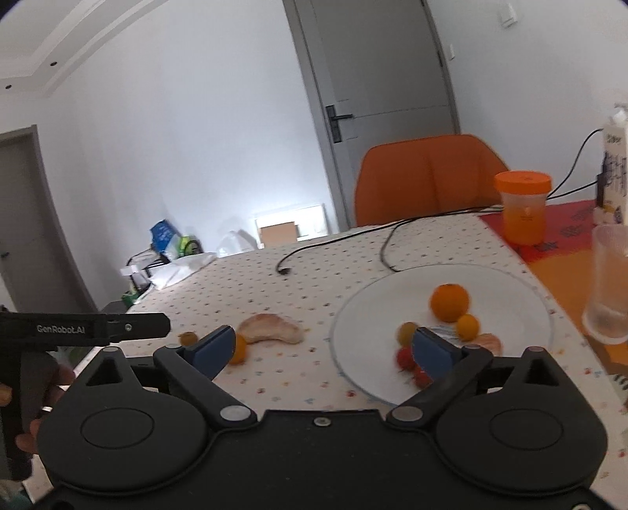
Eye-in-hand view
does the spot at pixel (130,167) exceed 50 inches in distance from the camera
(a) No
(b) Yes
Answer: (b)
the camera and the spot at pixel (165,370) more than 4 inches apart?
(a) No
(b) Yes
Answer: (a)
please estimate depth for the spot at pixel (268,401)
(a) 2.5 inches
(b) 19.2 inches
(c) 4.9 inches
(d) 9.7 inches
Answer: (d)
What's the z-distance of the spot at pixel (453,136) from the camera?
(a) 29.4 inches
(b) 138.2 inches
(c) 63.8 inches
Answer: (a)
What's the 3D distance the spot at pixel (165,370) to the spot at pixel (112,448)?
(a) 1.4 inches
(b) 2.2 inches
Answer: (a)
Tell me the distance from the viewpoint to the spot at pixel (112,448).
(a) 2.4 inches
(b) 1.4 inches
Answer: (b)
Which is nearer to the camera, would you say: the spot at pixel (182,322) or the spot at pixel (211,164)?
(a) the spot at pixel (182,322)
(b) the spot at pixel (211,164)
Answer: (a)
